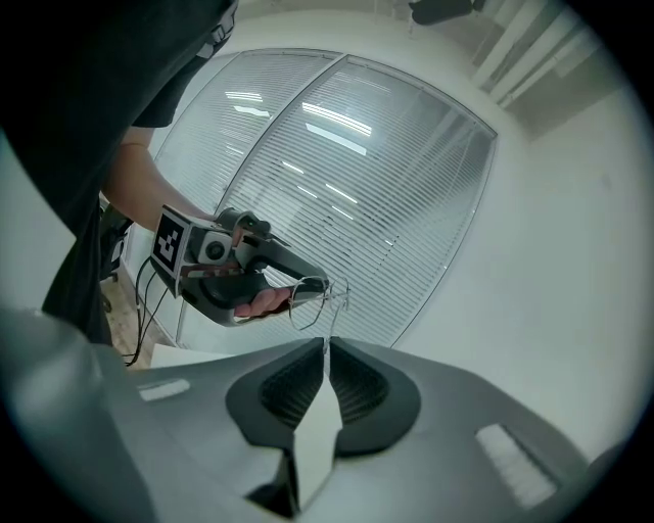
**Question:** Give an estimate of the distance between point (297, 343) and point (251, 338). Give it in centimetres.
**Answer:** Just about 76.0 centimetres.

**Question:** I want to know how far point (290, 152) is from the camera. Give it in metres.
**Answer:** I'd estimate 0.640 metres.

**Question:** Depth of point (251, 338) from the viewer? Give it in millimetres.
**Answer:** Approximately 676 millimetres.

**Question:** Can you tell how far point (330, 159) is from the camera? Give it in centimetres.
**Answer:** Estimated at 61.9 centimetres.

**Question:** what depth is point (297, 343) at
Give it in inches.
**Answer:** It's about 3.6 inches away.

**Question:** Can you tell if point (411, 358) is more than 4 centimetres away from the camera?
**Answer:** Yes

